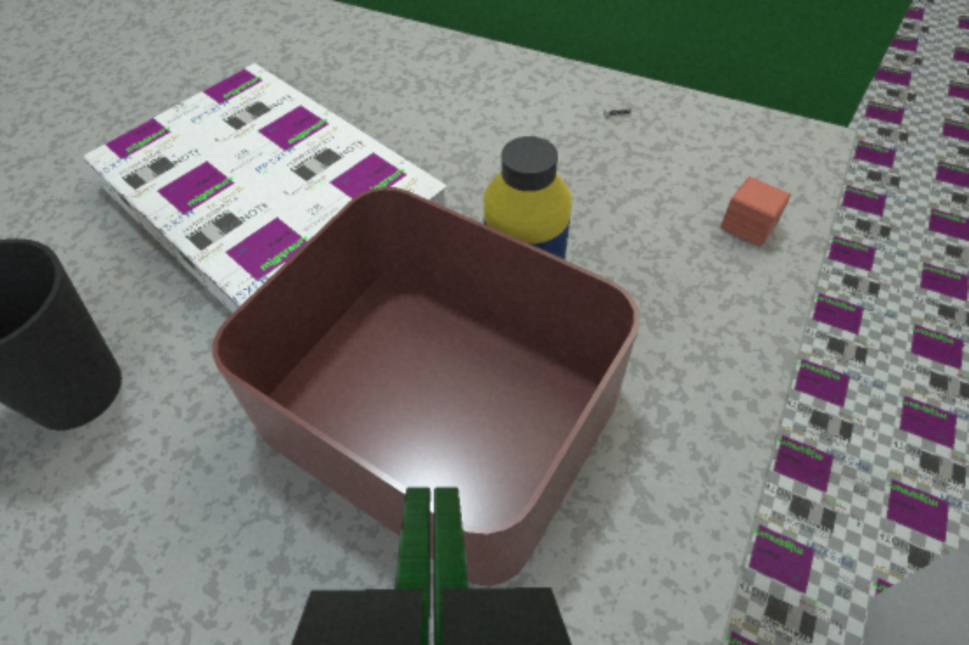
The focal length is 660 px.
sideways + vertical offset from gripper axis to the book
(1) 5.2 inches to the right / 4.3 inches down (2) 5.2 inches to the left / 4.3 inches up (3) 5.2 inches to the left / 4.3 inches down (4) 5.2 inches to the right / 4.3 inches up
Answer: 2
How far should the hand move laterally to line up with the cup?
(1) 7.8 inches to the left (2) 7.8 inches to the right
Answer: 1
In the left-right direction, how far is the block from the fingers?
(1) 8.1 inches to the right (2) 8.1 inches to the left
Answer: 1
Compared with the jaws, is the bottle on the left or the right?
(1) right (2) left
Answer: 1
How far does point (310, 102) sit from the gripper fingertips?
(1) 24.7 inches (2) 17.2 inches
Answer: 2
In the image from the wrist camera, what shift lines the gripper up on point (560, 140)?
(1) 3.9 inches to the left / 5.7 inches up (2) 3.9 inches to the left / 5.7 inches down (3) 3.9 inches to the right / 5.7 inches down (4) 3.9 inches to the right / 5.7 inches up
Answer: 4
